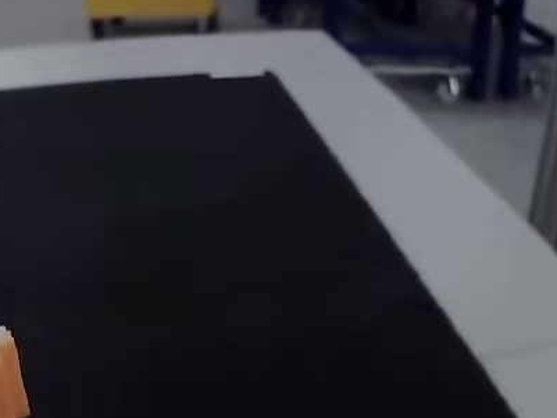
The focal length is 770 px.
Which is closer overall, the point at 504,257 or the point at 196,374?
the point at 196,374

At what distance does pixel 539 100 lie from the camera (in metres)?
3.41

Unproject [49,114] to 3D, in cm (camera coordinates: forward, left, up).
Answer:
(80.5, 25.2, 10.5)

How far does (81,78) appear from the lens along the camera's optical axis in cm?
93.7

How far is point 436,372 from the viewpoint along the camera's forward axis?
42.5 cm

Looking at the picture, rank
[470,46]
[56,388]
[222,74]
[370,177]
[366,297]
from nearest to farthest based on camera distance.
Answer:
[56,388] → [366,297] → [370,177] → [222,74] → [470,46]

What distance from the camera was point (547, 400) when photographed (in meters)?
0.40

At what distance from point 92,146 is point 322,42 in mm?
512

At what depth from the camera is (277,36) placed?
1.16 metres

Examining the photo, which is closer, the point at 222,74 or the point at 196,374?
the point at 196,374

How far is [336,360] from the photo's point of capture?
0.43 m

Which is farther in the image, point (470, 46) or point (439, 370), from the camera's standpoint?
point (470, 46)

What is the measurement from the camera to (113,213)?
594mm

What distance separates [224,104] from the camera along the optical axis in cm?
83.7

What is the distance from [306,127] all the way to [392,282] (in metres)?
0.30

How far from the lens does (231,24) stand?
4026mm

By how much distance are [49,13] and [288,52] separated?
11.838ft

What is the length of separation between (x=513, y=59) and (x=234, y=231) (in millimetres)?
3091

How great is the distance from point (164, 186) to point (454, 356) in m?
0.30

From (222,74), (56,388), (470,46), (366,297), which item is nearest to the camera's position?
(56,388)

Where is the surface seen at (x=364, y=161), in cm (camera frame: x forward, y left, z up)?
(71.0, -8.0, 4.4)

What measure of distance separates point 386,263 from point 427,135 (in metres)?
0.28

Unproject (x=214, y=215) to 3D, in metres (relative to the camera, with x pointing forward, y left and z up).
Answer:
(0.597, 0.050, -0.005)
